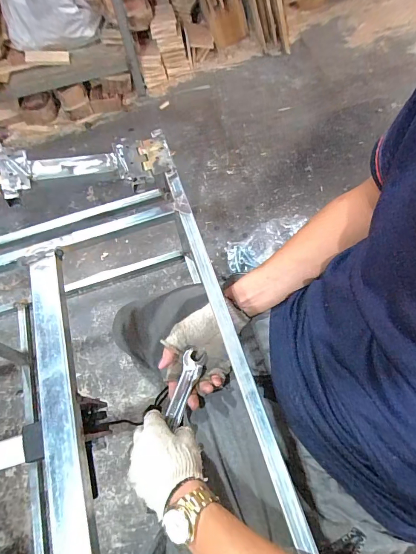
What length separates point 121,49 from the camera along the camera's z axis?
1097 mm

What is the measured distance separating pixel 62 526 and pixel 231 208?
0.790 m

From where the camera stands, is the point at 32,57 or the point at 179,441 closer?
the point at 179,441

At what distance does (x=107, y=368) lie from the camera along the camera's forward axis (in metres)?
0.776

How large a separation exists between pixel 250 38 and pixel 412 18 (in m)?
0.518

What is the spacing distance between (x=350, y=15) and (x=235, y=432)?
1377 millimetres

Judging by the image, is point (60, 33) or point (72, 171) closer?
point (72, 171)

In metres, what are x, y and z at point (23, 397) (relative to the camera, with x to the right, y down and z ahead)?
(-0.425, 0.279, 0.747)

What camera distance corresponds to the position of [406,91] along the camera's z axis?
3.388 feet

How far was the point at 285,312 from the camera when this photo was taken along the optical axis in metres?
0.479

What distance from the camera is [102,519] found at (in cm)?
63.5

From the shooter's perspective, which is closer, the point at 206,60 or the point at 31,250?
the point at 31,250

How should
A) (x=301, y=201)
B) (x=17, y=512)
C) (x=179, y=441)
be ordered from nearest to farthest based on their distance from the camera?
(x=179, y=441), (x=17, y=512), (x=301, y=201)

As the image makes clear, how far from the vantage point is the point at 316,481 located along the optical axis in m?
0.377

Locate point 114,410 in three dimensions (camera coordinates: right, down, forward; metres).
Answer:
(-0.210, 0.299, 0.728)

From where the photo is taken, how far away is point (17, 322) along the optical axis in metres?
0.835

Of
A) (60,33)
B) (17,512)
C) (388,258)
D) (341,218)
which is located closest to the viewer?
(388,258)

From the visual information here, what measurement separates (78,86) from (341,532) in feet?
4.327

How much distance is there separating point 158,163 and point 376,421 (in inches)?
17.90

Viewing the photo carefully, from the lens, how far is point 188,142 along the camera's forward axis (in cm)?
105.6

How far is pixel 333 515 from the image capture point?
36.4 centimetres

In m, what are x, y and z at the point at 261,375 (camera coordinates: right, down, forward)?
(0.078, 0.146, 0.486)

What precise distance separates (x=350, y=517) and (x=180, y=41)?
52.16 inches
